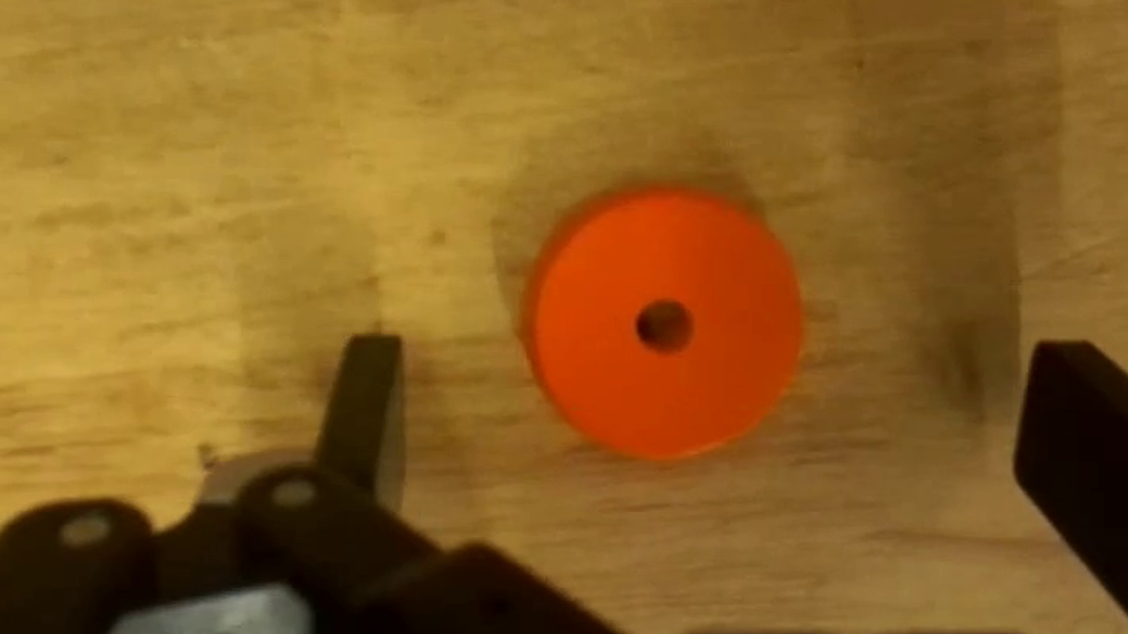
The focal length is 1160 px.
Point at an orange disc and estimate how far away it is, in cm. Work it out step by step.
Pixel: (660, 309)
Edge pixels: (525, 324), (801, 324)
Apparent size = 801 - 525 = 276 px
Physical size: about 3.6 cm
Distance = focal length * physical size / apparent size = 1160 * 3.6 / 276 = 15.1 cm
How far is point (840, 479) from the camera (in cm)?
16.9
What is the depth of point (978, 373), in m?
0.17
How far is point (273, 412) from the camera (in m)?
0.16
